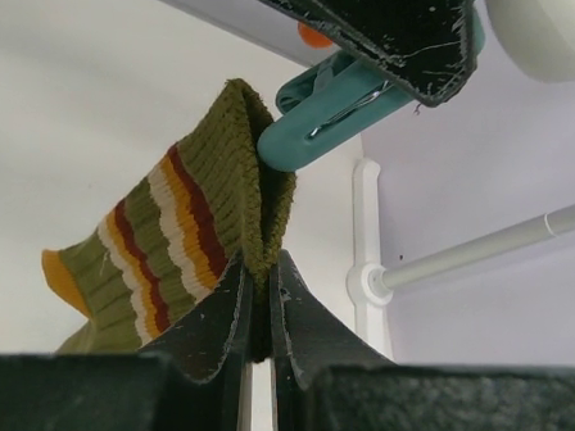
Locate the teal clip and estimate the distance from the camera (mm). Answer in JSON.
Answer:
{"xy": [340, 117], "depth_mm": 119}

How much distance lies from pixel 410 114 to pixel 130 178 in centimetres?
40.1

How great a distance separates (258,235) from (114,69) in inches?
18.19

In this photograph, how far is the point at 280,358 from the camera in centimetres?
7.8

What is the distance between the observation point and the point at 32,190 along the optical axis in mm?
431

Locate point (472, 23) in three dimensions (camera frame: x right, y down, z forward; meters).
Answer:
(0.036, -0.037, 0.096)

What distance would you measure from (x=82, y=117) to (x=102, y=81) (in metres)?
0.052

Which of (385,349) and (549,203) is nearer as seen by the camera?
(549,203)

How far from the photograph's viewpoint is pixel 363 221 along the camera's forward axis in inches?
26.69

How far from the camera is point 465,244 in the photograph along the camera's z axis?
1.770 ft

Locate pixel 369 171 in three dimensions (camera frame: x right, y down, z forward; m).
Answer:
(0.115, -0.063, 0.716)

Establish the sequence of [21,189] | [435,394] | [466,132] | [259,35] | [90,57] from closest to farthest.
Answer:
[435,394], [21,189], [90,57], [466,132], [259,35]

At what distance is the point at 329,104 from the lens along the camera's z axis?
0.117m

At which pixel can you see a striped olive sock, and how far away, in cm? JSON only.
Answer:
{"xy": [173, 226], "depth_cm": 17.4}

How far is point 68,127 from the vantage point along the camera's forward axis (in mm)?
471

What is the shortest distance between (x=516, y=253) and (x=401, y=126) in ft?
0.821

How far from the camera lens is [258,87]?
0.664 metres

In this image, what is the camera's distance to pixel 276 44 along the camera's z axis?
0.748 meters

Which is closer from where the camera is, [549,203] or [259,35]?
[549,203]
